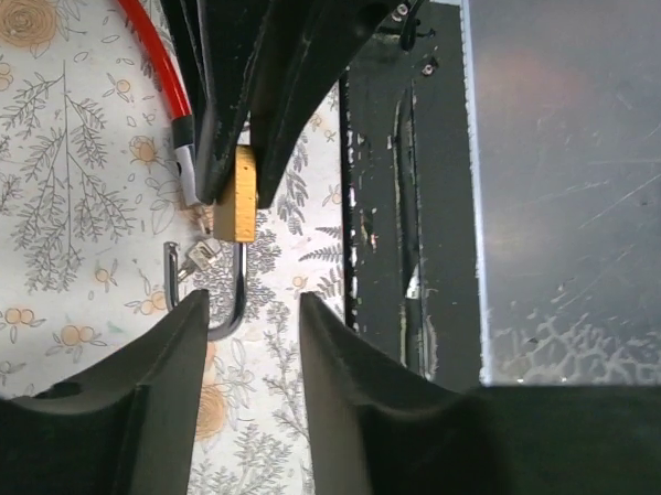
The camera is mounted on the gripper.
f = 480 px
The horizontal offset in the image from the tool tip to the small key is 37 mm to the left.
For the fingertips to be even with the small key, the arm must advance 126 mm.
